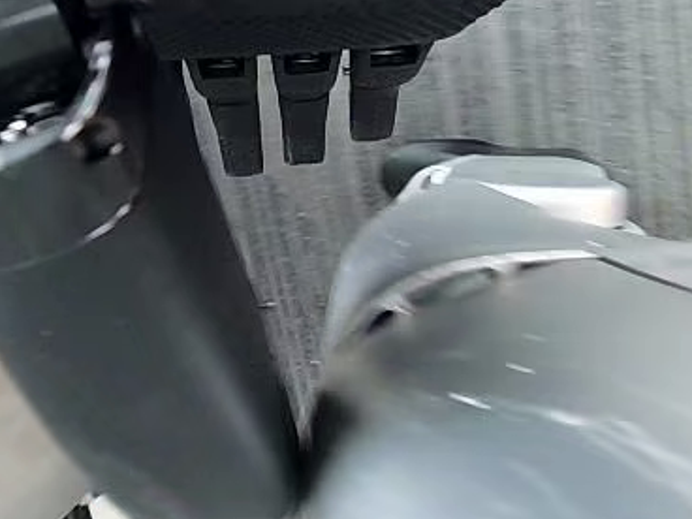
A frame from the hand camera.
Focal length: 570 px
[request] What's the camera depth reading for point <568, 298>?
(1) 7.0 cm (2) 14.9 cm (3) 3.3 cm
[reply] (2) 14.9 cm
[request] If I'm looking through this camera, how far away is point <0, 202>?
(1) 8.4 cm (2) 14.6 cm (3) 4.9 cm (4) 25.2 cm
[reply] (3) 4.9 cm
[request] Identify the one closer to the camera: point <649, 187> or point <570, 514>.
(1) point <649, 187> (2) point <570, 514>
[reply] (2) point <570, 514>
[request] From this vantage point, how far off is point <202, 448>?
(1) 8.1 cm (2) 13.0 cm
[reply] (1) 8.1 cm
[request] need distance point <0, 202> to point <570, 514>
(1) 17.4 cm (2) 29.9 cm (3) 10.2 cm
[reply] (3) 10.2 cm
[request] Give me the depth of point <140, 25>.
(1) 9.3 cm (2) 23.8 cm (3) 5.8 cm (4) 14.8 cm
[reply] (3) 5.8 cm
